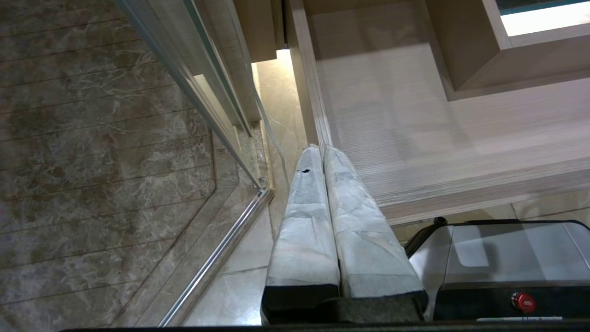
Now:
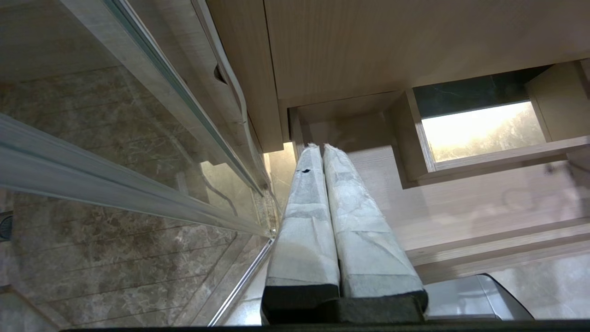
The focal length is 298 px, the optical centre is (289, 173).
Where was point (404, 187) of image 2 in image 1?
[449, 99]
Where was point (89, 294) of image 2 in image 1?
[17, 265]
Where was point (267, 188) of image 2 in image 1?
[257, 126]
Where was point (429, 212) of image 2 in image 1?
[489, 133]
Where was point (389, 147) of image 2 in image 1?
[427, 46]
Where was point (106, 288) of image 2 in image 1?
[41, 257]
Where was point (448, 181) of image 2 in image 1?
[514, 91]
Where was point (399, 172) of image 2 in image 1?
[442, 79]
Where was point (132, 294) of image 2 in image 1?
[75, 264]
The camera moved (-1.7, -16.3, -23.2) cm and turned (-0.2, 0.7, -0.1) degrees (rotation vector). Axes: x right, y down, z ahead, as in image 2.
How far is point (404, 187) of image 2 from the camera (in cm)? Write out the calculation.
Match in image 1: (449, 99)
Lens distortion: small
Without the rotation = (449, 99) rotated by (0.2, -0.7, 0.1) degrees = (445, 99)
Shift in y = 99 - 187 = -88 px
Pixels from centre = 99 - 173 = -74 px
Depth = (focal length * move down - pixels from centre * move ahead) / shift = (298 * (-16.3) - (-74) * (-23.2)) / (-88) = (-4857.4 - 1716.8) / (-88) = -6574.2 / (-88) = 74.7 cm
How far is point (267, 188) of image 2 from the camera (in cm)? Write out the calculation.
Match in image 1: (257, 126)
Lens distortion: small
Without the rotation = (257, 126) rotated by (0.2, -0.7, 0.1) degrees = (253, 125)
Shift in y = 125 - 188 = -63 px
Pixels from centre = 125 - 173 = -48 px
Depth = (focal length * move down - pixels from centre * move ahead) / shift = (298 * (-16.3) - (-48) * (-23.2)) / (-63) = (-4857.4 - 1113.6) / (-63) = -5971 / (-63) = 94.8 cm
